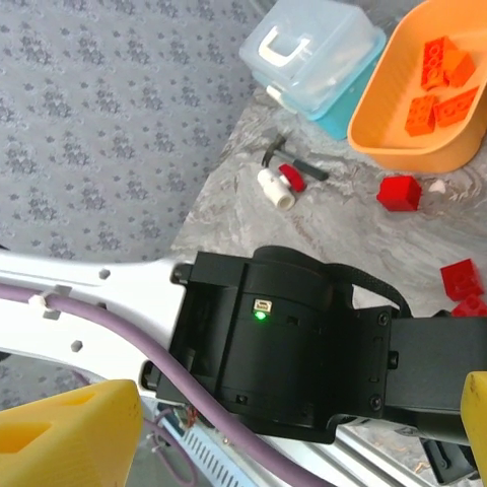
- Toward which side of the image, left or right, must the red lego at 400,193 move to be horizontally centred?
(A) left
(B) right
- A
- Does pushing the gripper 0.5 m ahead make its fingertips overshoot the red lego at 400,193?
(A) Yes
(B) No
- A
